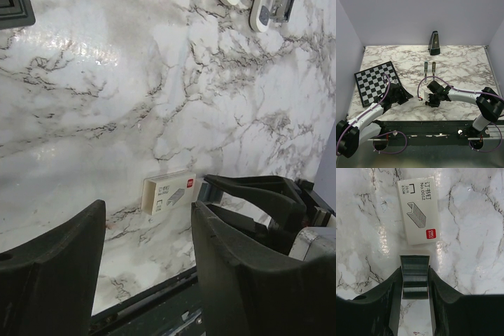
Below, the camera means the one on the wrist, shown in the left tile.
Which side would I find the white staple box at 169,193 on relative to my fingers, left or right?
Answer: right
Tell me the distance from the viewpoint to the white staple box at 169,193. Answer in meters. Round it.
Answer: about 0.24 m
